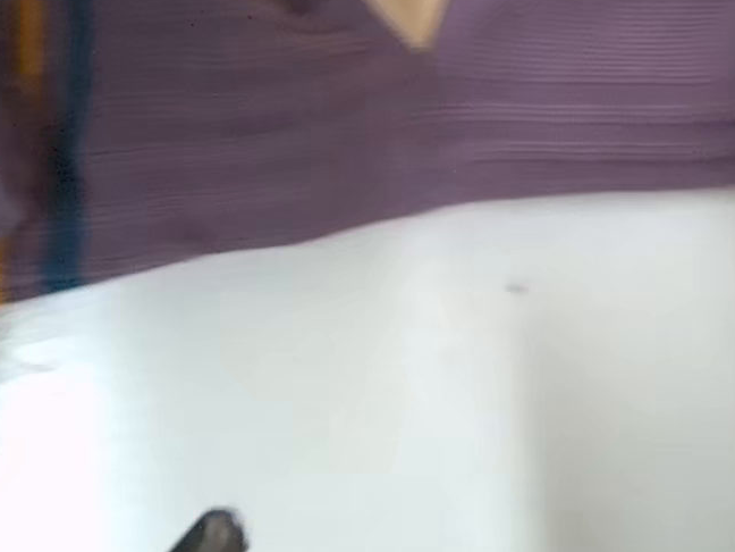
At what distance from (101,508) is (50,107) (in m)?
0.100

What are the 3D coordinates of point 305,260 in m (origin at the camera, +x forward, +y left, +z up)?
(0.233, 0.016, 0.006)

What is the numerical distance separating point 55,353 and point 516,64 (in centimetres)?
14.9

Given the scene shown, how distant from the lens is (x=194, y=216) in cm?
22.6

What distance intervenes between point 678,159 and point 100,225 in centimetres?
17.1

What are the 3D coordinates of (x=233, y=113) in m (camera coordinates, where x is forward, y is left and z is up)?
(0.223, 0.037, 0.045)

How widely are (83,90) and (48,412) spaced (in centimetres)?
8.1

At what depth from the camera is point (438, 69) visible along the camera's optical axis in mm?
224

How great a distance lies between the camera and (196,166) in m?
0.224

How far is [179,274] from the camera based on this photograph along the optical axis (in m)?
0.232

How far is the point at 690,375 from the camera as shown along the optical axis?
23.7 centimetres

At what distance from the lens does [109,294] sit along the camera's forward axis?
0.758 ft

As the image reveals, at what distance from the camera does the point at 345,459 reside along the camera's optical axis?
9.19 inches

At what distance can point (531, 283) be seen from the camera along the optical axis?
0.235 meters

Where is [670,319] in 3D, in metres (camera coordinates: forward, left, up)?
(0.237, -0.097, -0.013)

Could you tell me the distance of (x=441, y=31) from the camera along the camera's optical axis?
0.223 metres

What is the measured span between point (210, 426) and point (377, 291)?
0.184 ft

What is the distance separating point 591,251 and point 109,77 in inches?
5.86
